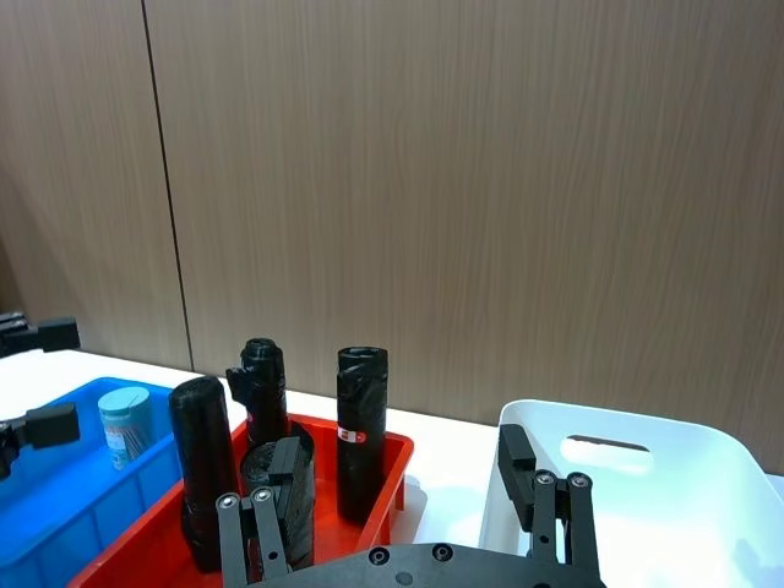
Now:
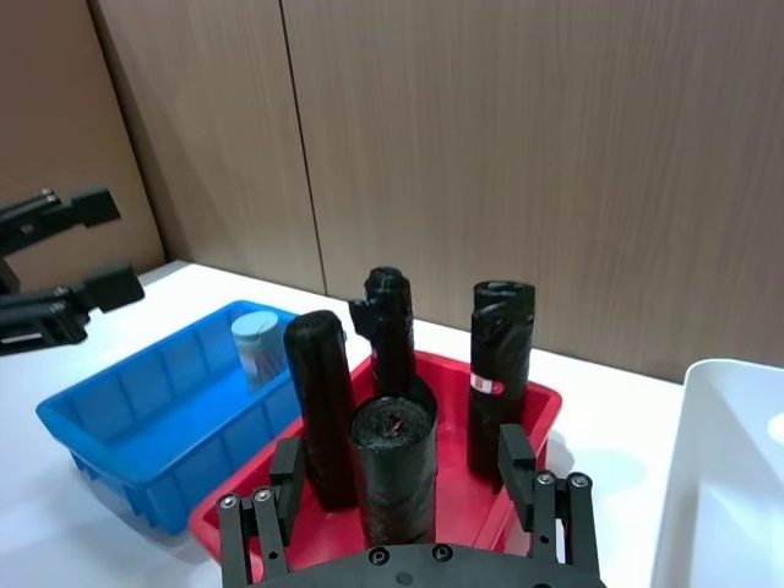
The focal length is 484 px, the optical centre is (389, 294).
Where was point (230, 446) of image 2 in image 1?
[100, 522]
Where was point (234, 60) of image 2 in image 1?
[105, 146]
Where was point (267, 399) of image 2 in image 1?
[141, 470]
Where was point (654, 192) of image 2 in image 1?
[474, 275]
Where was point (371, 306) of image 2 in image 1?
[248, 373]
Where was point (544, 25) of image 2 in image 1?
[386, 146]
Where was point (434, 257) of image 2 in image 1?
[300, 331]
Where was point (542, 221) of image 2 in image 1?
[392, 297]
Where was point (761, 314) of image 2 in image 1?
[554, 366]
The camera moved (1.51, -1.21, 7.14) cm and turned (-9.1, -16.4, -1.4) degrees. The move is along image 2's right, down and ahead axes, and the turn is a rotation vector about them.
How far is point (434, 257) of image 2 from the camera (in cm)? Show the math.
In image 1: (300, 331)
Lens distortion: small
Corrected for the turn = (300, 331) rotated by (9.1, 16.4, 1.4) degrees = (440, 253)
Parallax in x = 440 - 434 = 6 px, too small to triangulate
Depth by eye: about 60.2 cm
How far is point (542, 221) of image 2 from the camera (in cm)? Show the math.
In image 1: (392, 297)
Lens distortion: small
Corrected for the turn = (392, 297) rotated by (9.1, 16.4, 1.4) degrees = (537, 219)
Parallax in x = 537 - 542 = -5 px, too small to triangulate
Depth by eye: about 50.5 cm
